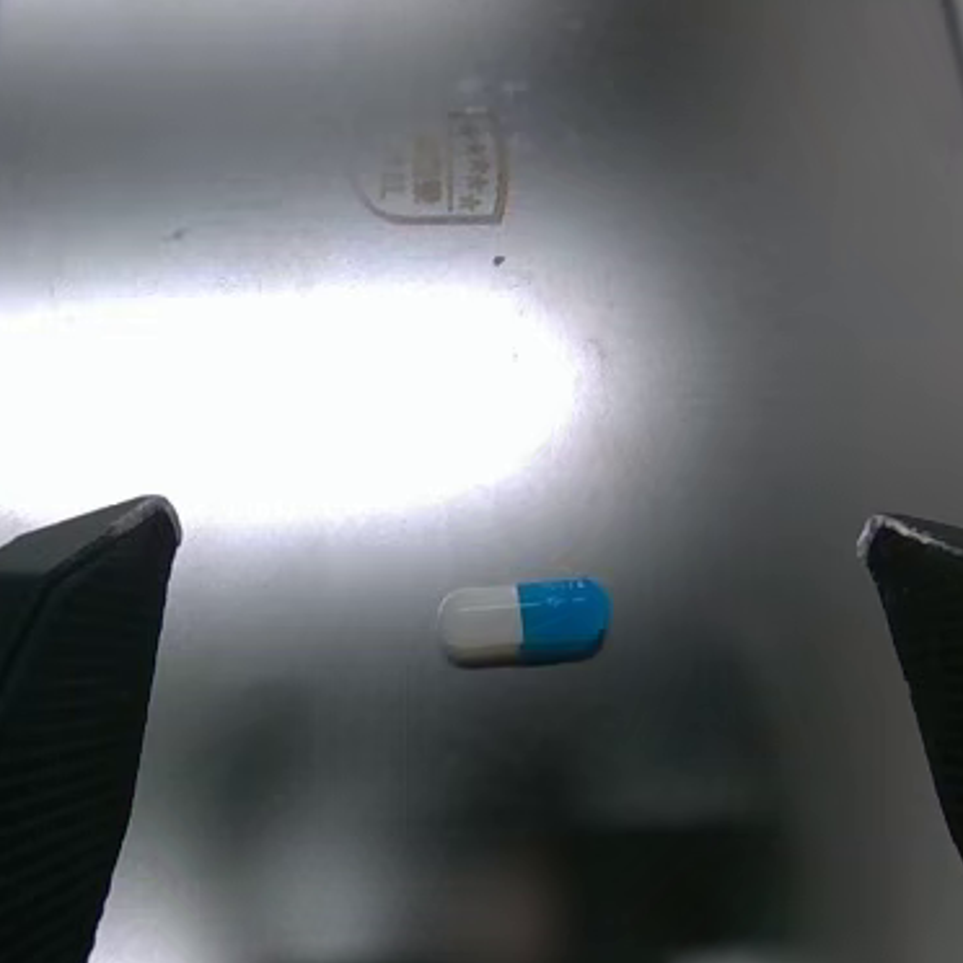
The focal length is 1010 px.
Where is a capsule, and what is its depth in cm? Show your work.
Pixel: (526, 625)
Edges: (438, 631), (611, 617)
Apparent span = √((611 - 438)² + (631 - 617)²) = 174 px
True span ≈ 2.1 cm
Depth = focal length × true span / apparent span = 1010 × 2.1 / 174 = 12.2 cm
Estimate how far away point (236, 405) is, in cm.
13.7
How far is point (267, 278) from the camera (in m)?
0.14
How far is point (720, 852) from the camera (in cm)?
11.7
